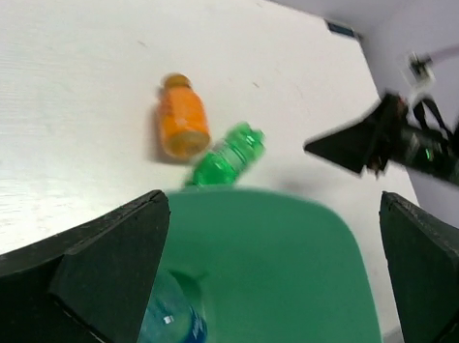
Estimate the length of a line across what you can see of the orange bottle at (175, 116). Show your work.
Real span ≈ 6.1 cm
Endpoints: (158, 120), (204, 111)
Span in pixels = √((204 − 158)² + (120 − 111)²) = 47 px
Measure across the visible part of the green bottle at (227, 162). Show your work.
Real span ≈ 5.4 cm
Endpoints: (213, 147), (239, 174)
Span in pixels = √((239 − 213)² + (174 − 147)²) = 37 px
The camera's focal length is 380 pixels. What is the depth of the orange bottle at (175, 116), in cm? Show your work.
Distance from the camera = focal length × real span ÷ span in pixels = 380 × 6.1 ÷ 47 = 49.3 cm
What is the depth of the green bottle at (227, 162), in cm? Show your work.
Distance from the camera = focal length × real span ÷ span in pixels = 380 × 5.4 ÷ 37 = 55.5 cm
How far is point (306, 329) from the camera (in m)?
0.350
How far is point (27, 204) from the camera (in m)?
0.398
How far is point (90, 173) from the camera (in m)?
0.450
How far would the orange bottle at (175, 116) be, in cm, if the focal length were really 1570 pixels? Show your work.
Distance from the camera = focal length × real span ÷ span in pixels = 1570 × 6.1 ÷ 47 = 203.8 cm
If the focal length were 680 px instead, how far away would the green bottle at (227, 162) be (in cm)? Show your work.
Distance from the camera = focal length × real span ÷ span in pixels = 680 × 5.4 ÷ 37 = 99.2 cm
